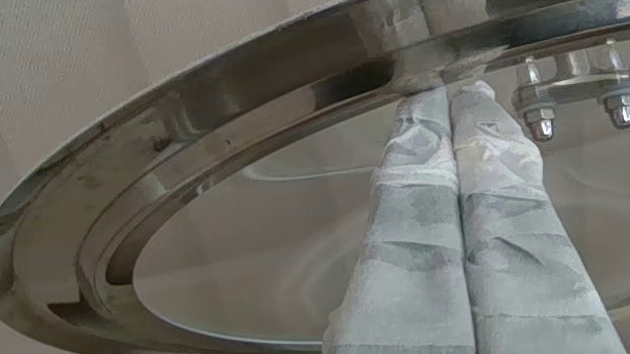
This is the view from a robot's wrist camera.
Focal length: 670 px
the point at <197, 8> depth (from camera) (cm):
31.3
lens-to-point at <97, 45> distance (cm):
31.7
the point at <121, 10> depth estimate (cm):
31.1
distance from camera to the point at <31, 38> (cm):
31.3
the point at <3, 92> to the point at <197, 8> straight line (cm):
9.7
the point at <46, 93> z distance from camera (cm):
32.6
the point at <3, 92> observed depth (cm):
32.3
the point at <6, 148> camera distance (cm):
33.6
